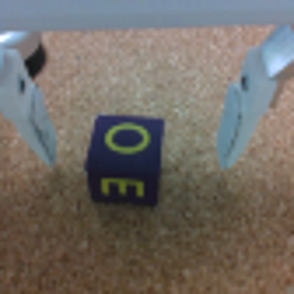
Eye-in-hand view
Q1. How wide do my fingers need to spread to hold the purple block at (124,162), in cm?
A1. Probably around 3.4 centimetres.

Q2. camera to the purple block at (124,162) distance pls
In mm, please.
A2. The depth is 175 millimetres.

